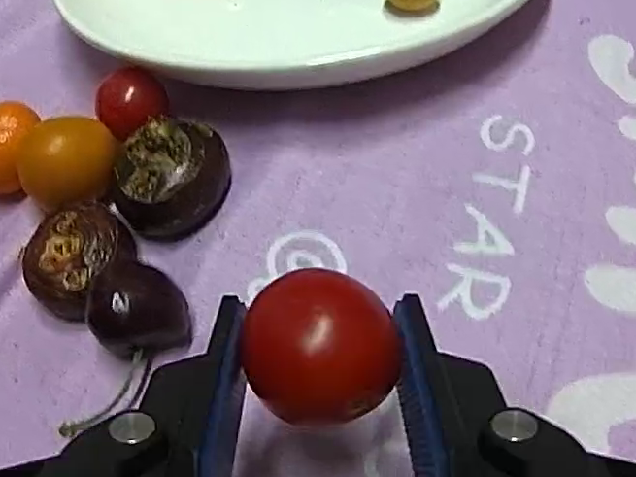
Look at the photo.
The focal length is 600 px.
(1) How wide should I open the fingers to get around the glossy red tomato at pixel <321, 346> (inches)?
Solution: about 1.2 in
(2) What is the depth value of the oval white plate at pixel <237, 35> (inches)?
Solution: about 10.1 in
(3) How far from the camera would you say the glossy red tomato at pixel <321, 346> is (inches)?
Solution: about 4.0 in
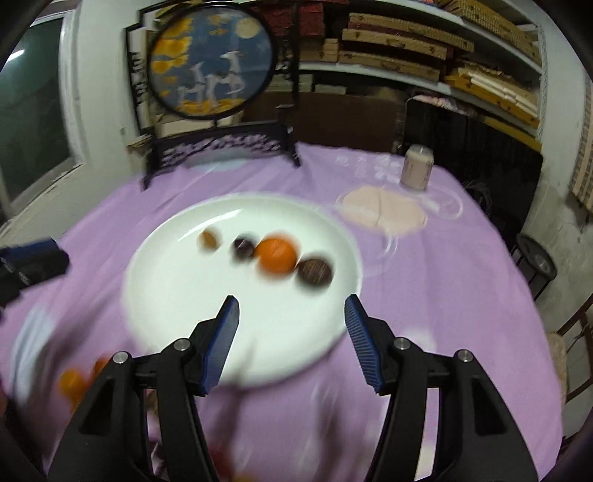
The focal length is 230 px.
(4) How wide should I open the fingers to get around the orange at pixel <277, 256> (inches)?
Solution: about 1.8 in
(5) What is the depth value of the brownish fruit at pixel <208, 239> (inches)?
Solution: about 10.5 in
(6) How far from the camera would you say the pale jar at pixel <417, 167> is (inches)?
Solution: about 15.8 in
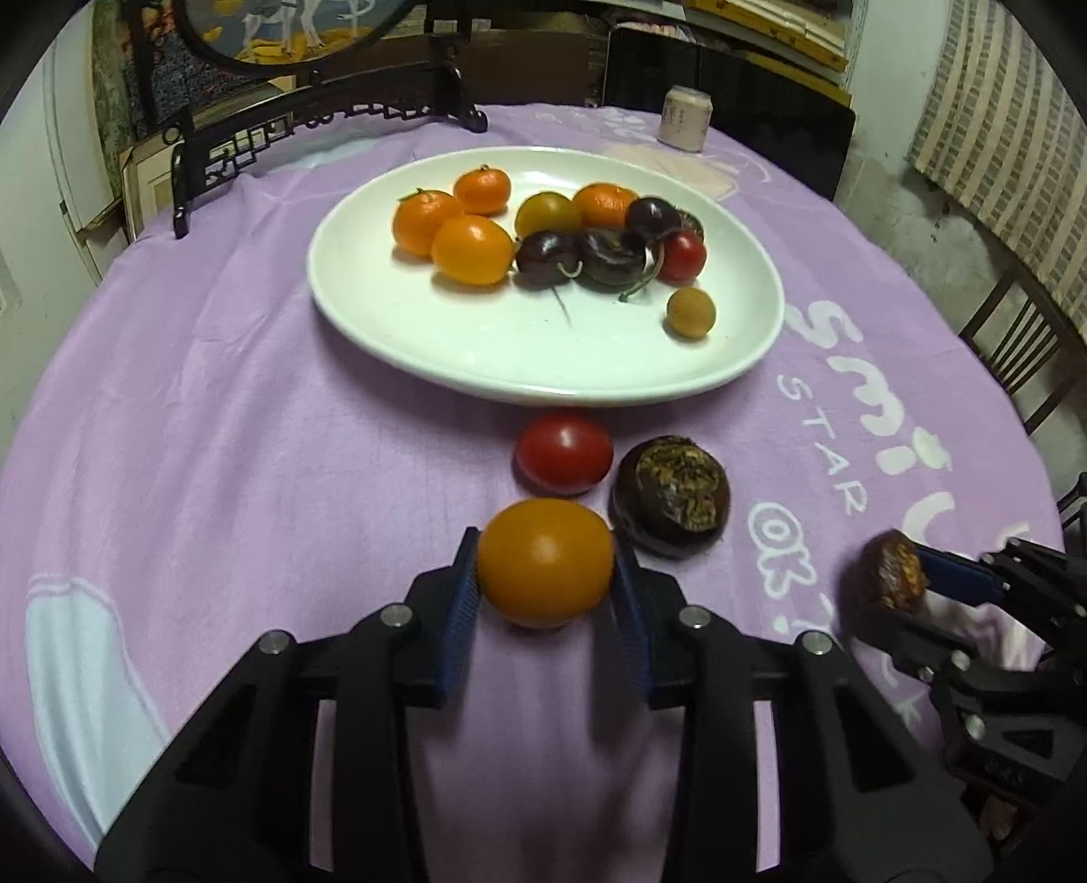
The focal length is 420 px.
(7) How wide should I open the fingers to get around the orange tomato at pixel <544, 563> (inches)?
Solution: about 1.4 in
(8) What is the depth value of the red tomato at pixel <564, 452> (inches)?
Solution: about 5.2 in
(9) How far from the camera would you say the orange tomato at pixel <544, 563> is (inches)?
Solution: about 3.7 in
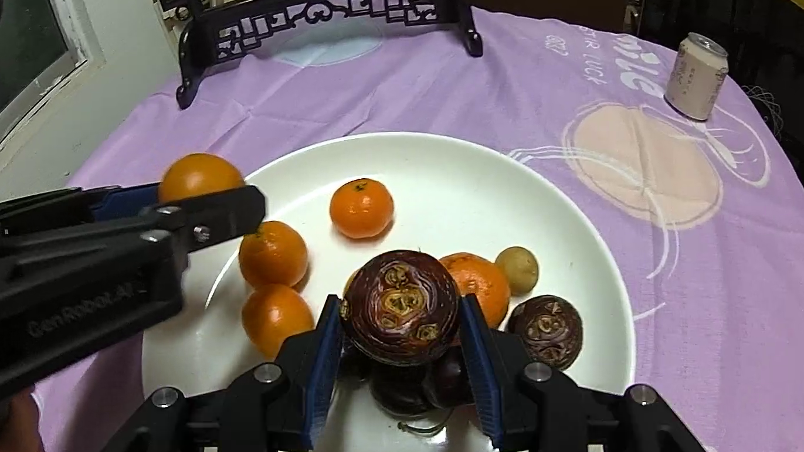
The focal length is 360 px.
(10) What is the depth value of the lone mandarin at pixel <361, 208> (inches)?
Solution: about 8.0 in
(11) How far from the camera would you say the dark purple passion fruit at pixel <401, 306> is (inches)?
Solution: about 4.2 in
